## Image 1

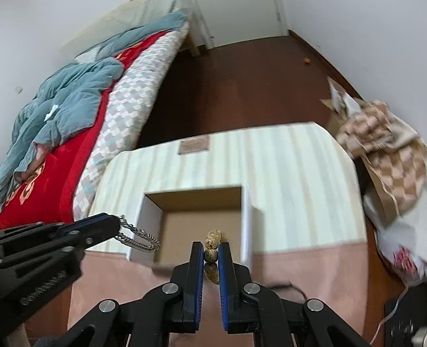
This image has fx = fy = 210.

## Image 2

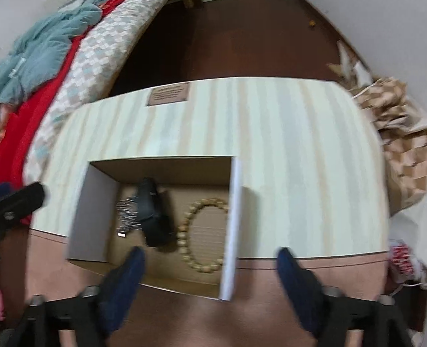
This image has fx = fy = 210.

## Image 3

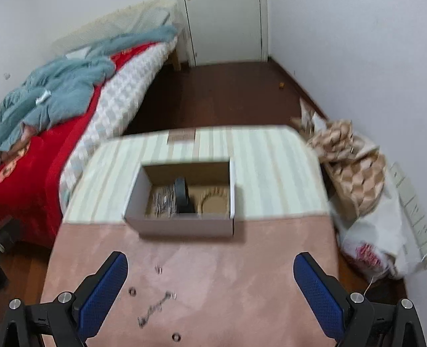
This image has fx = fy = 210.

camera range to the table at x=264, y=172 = 44 centimetres
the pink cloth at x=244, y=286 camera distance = 29 centimetres
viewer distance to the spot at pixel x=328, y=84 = 110 centimetres
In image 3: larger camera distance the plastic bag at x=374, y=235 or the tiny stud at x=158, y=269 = the plastic bag
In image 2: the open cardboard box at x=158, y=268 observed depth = 22 centimetres
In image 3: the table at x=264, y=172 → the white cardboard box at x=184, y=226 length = 22 centimetres
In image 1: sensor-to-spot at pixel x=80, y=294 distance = 34 centimetres
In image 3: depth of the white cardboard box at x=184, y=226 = 32 centimetres
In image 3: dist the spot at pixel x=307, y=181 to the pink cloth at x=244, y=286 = 26 centimetres
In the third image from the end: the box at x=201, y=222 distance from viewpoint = 36 centimetres
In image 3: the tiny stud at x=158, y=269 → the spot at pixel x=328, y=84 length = 138 centimetres
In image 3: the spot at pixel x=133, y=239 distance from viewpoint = 36 centimetres
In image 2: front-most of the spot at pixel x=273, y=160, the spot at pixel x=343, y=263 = the spot at pixel x=343, y=263
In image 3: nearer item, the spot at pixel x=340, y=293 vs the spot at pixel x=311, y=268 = the spot at pixel x=340, y=293
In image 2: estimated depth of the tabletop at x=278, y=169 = 24 centimetres
